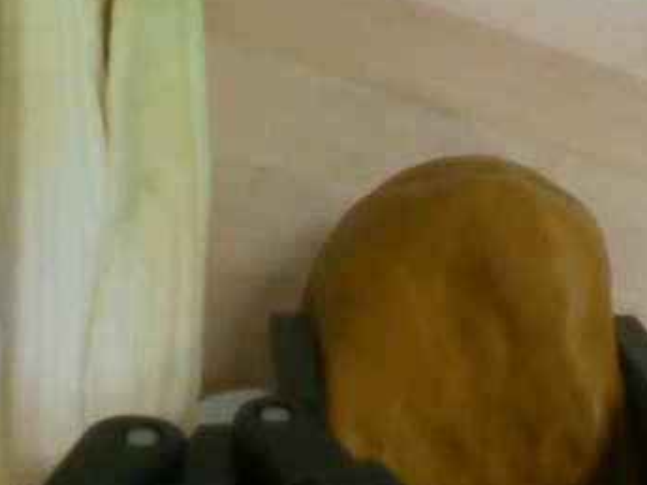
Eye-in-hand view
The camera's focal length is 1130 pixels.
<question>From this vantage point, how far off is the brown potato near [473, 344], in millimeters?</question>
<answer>163 mm</answer>
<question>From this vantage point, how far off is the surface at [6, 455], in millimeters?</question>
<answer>179 mm</answer>
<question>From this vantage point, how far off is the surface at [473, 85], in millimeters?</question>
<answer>248 mm</answer>
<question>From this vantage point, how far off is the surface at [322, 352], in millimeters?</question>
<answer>168 mm</answer>
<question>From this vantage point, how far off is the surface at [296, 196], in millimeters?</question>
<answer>237 mm</answer>
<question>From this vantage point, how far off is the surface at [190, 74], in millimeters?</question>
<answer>217 mm</answer>
